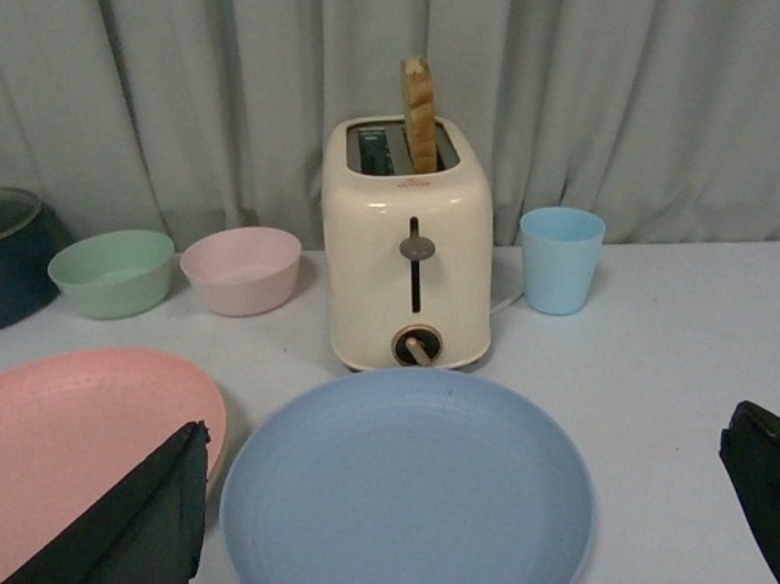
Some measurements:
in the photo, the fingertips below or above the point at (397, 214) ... Below.
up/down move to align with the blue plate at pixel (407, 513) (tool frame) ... Down by 0.26 m.
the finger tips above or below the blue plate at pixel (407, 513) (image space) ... Above.
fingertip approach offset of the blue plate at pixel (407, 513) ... 0.20 m.
